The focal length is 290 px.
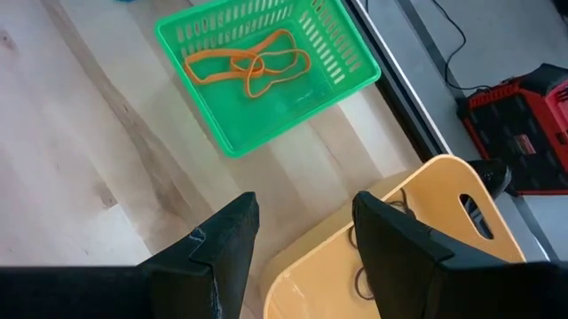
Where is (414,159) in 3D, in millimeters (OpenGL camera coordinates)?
(144, -3, -313)

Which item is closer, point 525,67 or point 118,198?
point 118,198

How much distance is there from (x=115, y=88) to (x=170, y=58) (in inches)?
2.87

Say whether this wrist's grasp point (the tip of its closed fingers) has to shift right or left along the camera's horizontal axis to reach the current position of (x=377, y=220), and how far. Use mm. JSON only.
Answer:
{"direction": "right", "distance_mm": 17}

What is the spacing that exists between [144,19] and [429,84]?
1444mm

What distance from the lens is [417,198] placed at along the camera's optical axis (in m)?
0.294

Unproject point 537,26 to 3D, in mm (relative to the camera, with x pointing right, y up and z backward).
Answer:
(1513, 773, -1699)

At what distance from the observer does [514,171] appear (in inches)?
51.10

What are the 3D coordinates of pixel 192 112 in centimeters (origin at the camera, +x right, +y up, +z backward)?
(-8.0, 3.8, -25.5)

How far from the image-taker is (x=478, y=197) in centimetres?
23.9

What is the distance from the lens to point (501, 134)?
126.6 centimetres

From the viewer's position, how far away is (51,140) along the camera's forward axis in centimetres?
22.2

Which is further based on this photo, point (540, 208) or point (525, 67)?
point (525, 67)

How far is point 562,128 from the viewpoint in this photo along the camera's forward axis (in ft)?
3.494

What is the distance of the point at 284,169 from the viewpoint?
0.271 m

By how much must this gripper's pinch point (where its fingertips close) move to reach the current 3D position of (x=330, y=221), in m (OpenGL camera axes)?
(0.030, -0.037, -0.135)

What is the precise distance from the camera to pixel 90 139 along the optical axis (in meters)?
0.230

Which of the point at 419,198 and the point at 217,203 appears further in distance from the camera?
the point at 419,198

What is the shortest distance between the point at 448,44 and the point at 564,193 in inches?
33.40

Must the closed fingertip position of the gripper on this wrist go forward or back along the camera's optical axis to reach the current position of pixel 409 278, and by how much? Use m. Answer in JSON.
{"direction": "back", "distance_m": 0.039}

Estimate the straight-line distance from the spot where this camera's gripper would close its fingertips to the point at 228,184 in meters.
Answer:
0.157

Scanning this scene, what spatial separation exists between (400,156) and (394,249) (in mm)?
253

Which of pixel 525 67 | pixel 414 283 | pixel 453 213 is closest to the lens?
pixel 414 283

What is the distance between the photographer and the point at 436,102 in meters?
1.401

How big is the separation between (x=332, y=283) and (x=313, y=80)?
0.196m

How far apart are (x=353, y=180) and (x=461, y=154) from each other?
1362 mm

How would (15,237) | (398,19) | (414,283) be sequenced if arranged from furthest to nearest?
(398,19) → (15,237) → (414,283)
